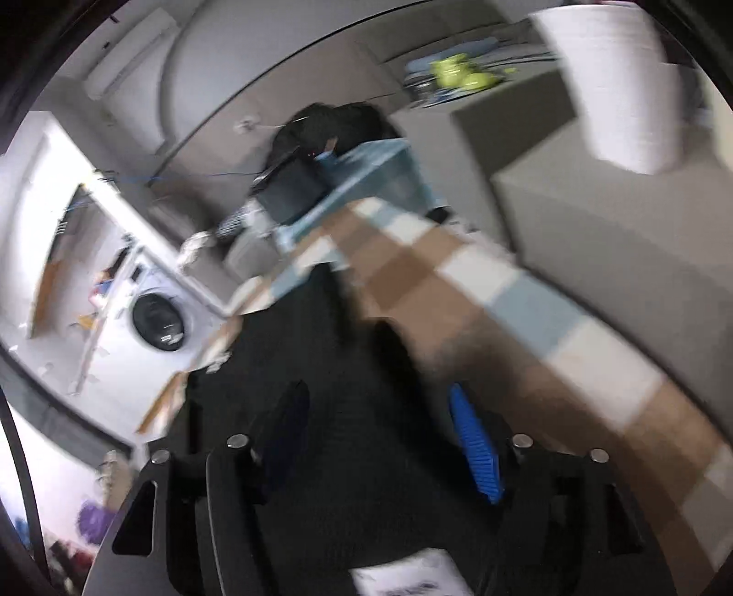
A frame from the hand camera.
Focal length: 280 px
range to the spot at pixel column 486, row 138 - 450 mm
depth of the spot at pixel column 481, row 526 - 102 mm
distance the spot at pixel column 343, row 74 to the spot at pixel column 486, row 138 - 2678 mm
